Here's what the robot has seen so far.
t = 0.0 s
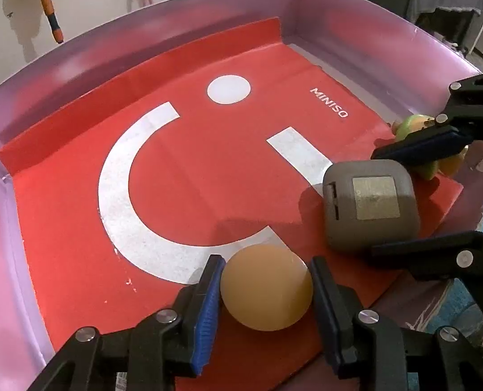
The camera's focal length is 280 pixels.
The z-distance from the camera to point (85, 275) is 126 millimeters.
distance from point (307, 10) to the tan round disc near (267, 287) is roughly 243 millimeters
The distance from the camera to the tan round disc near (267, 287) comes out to 104 millimeters.
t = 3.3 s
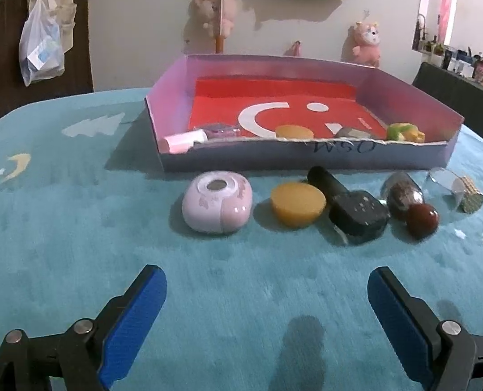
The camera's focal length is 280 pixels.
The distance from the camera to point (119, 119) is 336 millimeters.
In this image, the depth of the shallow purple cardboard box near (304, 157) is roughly 226 millimeters.
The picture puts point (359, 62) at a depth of 1249 millimeters.
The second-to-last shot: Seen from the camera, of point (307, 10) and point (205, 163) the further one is point (307, 10).
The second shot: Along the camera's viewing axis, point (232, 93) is 390 millimeters out.
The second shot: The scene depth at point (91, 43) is 1115 millimeters.
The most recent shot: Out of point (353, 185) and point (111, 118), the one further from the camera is point (111, 118).
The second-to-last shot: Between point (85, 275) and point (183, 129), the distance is 109 millimeters.
